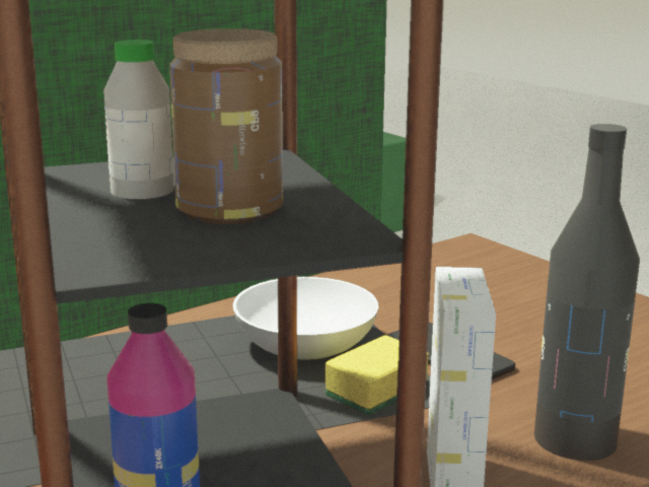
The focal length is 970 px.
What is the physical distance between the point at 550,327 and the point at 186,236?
1.219ft

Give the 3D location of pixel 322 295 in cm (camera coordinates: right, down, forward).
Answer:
(-0.2, 6.3, 117.4)

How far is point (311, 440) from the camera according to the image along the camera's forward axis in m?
0.906

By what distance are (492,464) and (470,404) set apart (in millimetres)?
139

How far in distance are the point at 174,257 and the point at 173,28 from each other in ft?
2.554

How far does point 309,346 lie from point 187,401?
30.0 cm

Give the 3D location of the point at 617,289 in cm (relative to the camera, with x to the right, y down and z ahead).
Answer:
(25.0, 3.9, 84.3)

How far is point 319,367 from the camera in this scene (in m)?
1.065

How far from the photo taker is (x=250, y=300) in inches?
44.97

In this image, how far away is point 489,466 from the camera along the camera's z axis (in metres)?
0.887

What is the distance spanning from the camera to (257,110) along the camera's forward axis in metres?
0.678

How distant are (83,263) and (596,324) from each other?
0.456 metres

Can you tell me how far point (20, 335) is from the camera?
4.356 feet

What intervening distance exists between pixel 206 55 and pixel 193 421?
287mm

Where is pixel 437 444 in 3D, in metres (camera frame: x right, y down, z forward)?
(0.091, 0.163, 0.792)

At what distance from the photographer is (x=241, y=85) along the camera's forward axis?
0.666 m

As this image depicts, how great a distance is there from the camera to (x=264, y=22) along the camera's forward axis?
143.3cm

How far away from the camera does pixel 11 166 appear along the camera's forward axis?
54.3 cm
